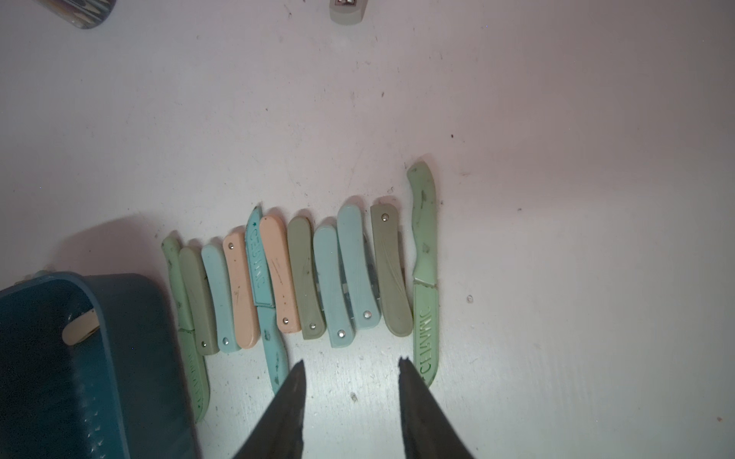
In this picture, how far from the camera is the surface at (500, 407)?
0.198 m
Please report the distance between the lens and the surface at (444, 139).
0.210 m
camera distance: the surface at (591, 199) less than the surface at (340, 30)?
yes
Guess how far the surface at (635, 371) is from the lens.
0.179 m
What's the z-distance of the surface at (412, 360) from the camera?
0.213 m
